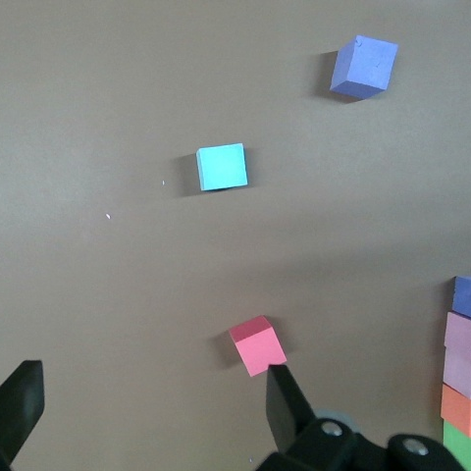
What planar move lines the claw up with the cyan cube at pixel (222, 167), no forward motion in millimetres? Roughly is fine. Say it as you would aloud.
Sixty-nine millimetres right, one hundred thirty-one millimetres up
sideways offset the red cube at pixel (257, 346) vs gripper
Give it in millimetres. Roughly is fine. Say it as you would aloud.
One hundred twenty-six millimetres right
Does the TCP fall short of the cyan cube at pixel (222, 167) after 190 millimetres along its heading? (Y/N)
Y
